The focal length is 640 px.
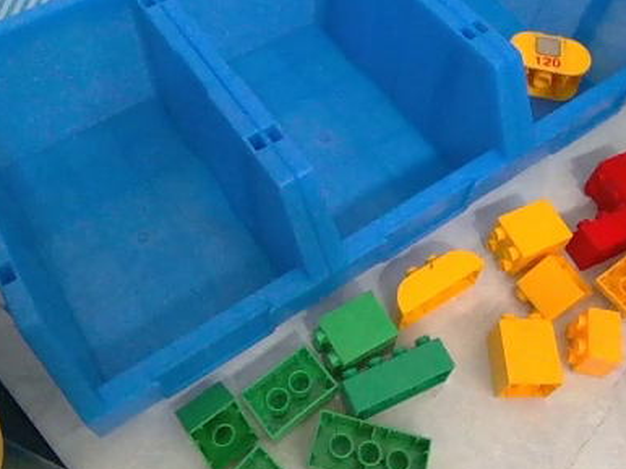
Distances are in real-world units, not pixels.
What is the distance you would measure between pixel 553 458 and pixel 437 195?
0.547 ft

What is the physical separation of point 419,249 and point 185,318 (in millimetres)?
162

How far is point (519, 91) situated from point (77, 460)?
34.4 cm

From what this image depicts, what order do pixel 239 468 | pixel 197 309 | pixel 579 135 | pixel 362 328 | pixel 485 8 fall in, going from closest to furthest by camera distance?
pixel 239 468
pixel 362 328
pixel 197 309
pixel 579 135
pixel 485 8

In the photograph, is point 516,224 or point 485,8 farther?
point 485,8

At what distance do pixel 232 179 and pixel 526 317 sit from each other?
211 millimetres

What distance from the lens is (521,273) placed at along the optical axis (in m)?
0.43

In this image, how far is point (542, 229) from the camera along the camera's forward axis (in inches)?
16.29

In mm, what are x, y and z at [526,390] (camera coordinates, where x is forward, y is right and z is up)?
(386, 127, -92)

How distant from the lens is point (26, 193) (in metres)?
0.45

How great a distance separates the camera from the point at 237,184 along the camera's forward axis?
416 mm

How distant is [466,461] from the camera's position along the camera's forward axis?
1.236 feet

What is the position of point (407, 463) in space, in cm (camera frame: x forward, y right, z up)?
(35.9, 5.2, -12.5)

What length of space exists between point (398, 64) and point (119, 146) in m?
0.22

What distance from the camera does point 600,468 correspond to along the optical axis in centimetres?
37.6

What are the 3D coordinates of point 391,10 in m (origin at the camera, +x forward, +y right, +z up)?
(0.437, 0.055, 0.157)

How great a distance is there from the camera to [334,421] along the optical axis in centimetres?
36.9

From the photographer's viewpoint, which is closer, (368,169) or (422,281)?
(422,281)

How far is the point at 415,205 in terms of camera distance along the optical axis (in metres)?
0.40

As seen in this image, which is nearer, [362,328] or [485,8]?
[362,328]

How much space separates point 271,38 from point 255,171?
0.20 metres

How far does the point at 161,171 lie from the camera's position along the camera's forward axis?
0.47 m

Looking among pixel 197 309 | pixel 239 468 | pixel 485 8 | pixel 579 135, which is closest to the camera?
pixel 239 468
